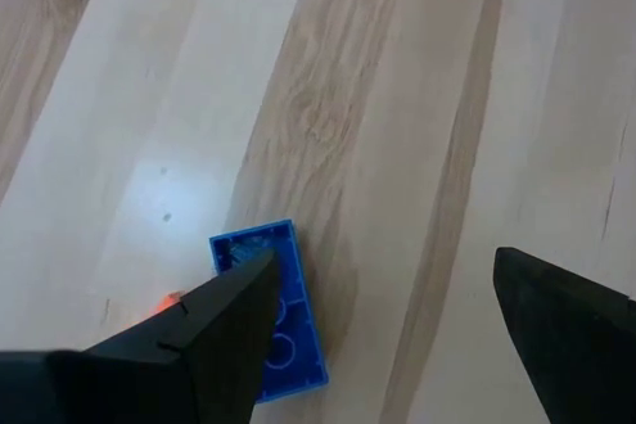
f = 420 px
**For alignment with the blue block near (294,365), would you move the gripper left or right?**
Confirmed: left.

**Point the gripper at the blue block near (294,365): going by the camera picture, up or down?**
Should be down.

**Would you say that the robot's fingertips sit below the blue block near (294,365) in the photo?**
No.

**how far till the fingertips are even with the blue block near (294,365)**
Looks like 1.2 inches.

